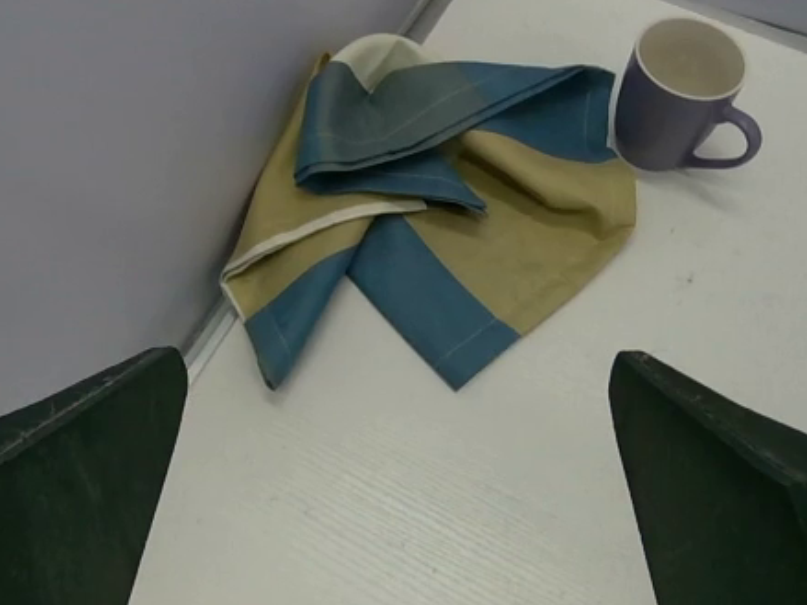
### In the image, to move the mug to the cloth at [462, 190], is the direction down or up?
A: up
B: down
B

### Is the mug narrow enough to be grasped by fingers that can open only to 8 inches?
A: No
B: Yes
B

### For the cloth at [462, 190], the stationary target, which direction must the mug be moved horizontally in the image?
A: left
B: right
A

